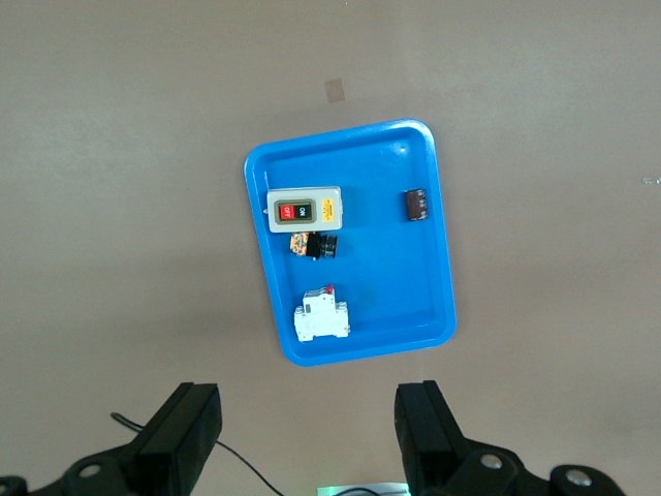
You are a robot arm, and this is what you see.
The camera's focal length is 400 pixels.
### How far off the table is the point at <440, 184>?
26 mm.

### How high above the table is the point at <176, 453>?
470 mm.

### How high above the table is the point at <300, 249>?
30 mm.

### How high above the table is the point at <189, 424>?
456 mm.

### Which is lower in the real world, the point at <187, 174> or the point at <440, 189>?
The point at <187, 174>.

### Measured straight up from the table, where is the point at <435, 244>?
23 mm.

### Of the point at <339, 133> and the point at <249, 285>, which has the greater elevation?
The point at <339, 133>.

